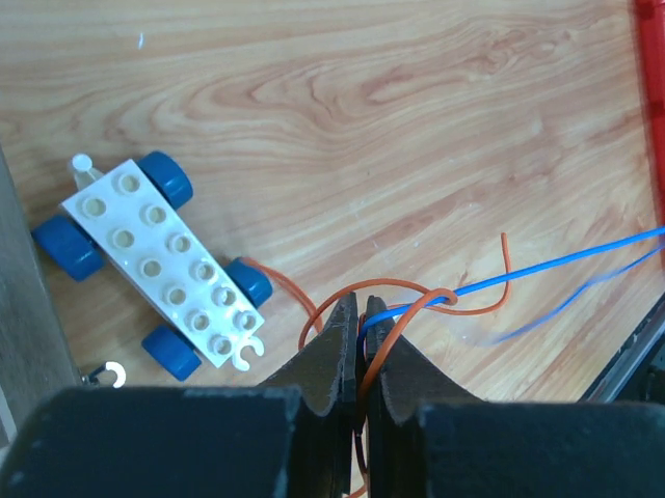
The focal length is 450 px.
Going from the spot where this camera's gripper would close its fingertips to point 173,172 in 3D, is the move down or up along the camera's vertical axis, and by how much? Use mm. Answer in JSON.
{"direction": "up", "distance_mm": 52}

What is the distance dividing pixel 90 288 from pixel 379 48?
227mm

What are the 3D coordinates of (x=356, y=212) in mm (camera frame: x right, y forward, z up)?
(16, 292, 24)

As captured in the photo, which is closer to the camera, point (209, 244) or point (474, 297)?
point (209, 244)

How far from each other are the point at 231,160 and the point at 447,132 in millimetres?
176

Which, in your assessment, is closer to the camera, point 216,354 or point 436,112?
point 216,354

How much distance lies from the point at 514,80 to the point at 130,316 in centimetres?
35.9

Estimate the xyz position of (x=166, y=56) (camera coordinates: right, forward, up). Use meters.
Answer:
(-0.080, 0.225, 0.094)

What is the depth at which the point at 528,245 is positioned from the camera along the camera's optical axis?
0.41m

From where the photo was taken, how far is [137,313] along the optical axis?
0.22 m

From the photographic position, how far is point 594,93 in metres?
0.47

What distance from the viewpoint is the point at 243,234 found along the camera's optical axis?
0.815 feet

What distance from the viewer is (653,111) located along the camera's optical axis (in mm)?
554

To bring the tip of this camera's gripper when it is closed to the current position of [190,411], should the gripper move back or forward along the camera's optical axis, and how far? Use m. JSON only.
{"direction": "back", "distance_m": 0.115}

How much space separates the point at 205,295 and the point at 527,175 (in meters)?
0.32

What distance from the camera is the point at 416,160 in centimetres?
32.2

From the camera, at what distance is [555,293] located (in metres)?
0.43

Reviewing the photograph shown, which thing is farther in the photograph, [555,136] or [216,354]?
[555,136]

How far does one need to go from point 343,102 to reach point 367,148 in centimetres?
3.3

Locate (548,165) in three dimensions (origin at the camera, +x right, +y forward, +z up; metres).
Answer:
(0.211, 0.423, 0.082)

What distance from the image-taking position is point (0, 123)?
7.47 inches

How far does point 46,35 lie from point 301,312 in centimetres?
17.9

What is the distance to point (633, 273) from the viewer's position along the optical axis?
542 millimetres

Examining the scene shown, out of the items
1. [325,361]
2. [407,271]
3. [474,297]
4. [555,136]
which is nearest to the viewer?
[325,361]

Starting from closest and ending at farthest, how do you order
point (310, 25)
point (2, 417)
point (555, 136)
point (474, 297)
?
point (2, 417) → point (310, 25) → point (474, 297) → point (555, 136)

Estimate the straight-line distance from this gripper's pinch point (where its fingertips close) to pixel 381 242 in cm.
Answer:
15.9

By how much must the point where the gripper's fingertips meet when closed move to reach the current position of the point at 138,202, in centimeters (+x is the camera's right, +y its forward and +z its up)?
(-9.0, 4.4, 3.8)
